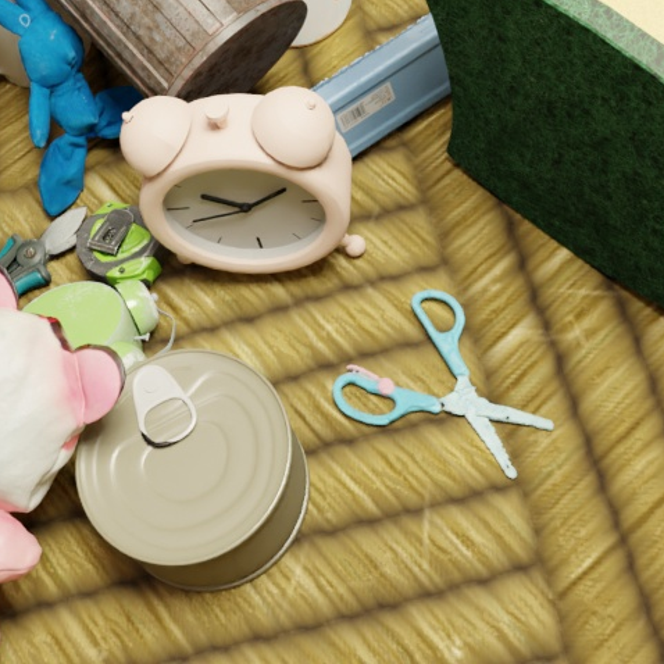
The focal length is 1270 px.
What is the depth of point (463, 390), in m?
0.782
